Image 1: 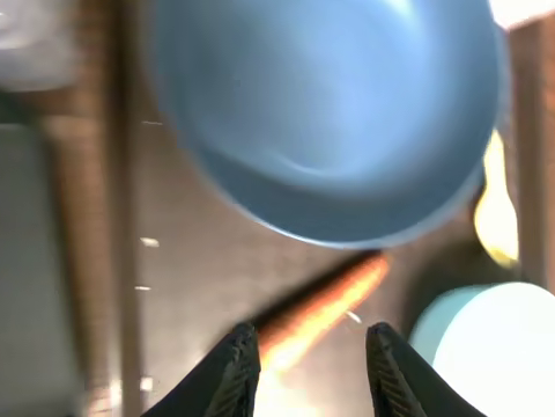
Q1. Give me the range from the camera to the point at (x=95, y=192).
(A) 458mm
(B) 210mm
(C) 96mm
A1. (B) 210mm

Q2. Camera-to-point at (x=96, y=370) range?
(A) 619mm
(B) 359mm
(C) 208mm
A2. (C) 208mm

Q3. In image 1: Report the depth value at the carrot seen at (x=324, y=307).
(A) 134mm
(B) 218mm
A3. (B) 218mm

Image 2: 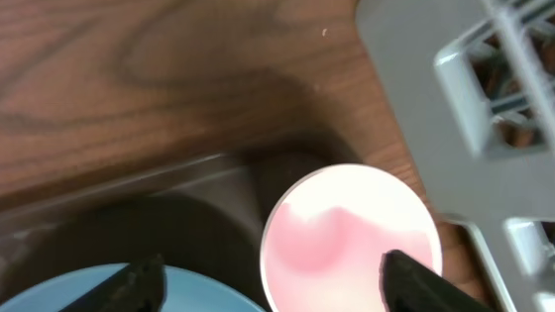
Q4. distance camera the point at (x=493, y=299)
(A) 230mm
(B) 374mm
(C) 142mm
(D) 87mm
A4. (A) 230mm

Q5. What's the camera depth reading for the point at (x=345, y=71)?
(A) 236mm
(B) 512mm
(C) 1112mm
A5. (A) 236mm

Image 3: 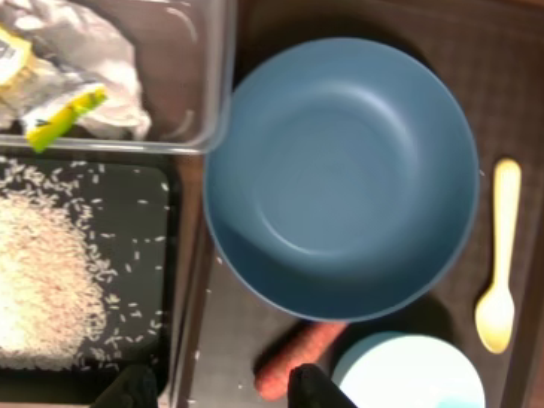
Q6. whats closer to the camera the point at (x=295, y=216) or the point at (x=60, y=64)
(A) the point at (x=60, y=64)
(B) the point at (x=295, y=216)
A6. (A) the point at (x=60, y=64)

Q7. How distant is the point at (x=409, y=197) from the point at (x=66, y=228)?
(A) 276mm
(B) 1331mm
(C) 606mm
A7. (A) 276mm

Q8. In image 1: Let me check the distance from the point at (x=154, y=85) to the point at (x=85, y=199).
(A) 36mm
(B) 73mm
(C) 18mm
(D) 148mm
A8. (B) 73mm

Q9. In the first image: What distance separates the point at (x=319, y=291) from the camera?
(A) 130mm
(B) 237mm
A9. (B) 237mm

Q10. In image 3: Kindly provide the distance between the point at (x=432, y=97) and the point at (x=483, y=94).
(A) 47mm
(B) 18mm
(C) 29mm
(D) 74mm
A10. (D) 74mm

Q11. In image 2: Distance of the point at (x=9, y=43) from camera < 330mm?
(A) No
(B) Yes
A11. (B) Yes

